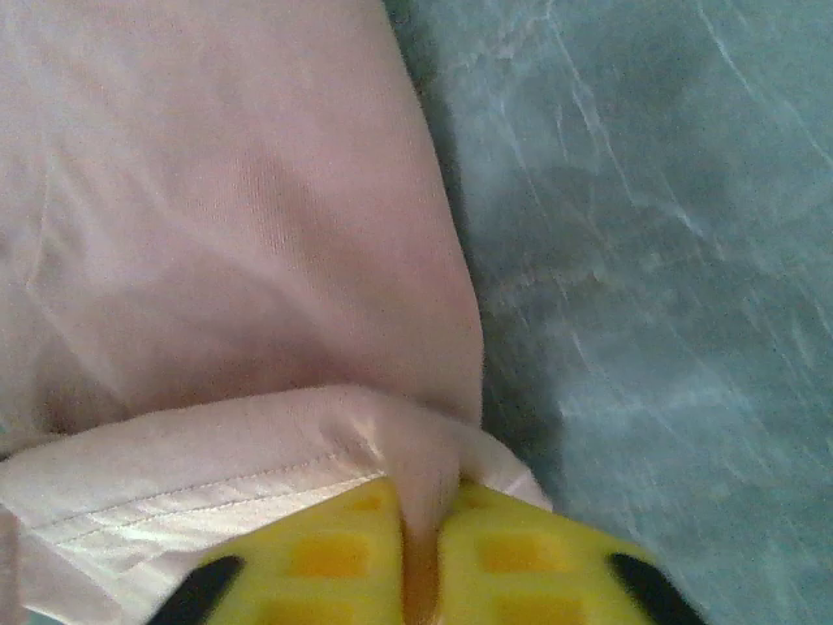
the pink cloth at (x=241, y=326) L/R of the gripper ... left
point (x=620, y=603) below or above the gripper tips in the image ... below
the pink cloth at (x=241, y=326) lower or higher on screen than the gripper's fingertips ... higher
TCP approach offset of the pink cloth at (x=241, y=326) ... 2 inches
